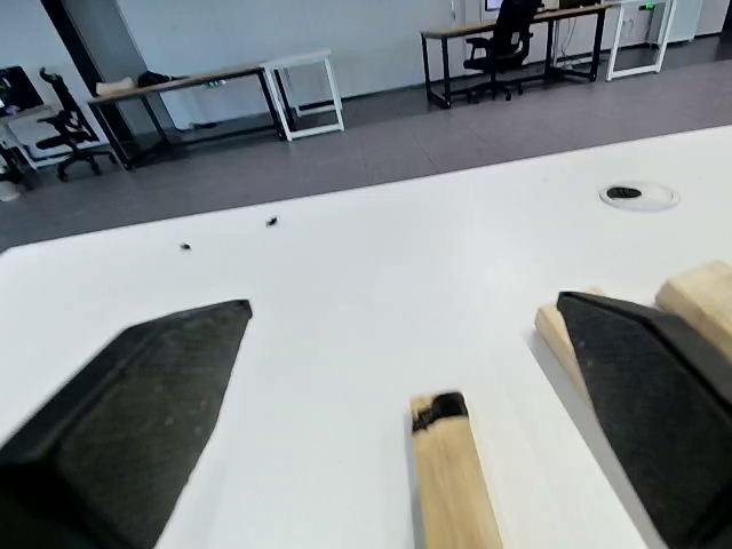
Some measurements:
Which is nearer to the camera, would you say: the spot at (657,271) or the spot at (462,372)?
spot at (462,372)

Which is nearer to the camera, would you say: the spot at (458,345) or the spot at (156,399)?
spot at (156,399)

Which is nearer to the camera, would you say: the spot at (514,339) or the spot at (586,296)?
spot at (586,296)

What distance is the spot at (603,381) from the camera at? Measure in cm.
7.9

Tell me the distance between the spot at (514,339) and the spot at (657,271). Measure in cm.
13.3

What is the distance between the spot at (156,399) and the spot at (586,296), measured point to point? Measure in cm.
9.6

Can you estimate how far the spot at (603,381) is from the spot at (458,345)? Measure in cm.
16.0

